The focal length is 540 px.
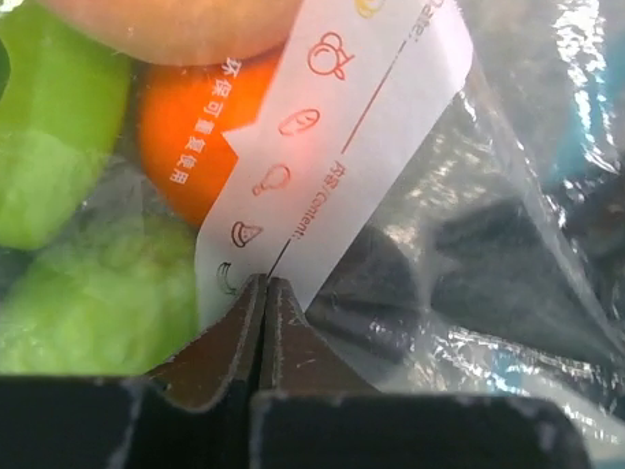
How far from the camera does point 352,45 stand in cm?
11.0

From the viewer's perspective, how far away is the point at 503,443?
32mm

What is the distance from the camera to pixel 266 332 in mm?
105

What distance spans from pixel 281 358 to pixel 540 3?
0.227m

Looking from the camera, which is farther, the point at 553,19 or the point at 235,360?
the point at 553,19

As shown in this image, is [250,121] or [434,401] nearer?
[434,401]

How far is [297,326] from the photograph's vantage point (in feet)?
0.348

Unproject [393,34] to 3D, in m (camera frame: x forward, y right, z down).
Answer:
(0.110, 0.017, -0.041)

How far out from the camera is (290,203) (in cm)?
12.6

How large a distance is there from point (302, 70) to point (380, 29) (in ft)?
0.059

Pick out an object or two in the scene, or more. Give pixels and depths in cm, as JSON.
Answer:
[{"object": "crinkled zip-top bag", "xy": [540, 58], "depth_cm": 24.9}]

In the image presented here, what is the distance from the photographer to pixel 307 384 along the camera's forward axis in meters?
0.078

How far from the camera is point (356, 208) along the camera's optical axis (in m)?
0.126

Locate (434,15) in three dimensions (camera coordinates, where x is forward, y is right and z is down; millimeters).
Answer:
(109, 25, -45)

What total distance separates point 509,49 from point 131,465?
24.8 centimetres

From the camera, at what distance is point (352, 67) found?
0.112 meters

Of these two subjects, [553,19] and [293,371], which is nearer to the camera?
[293,371]
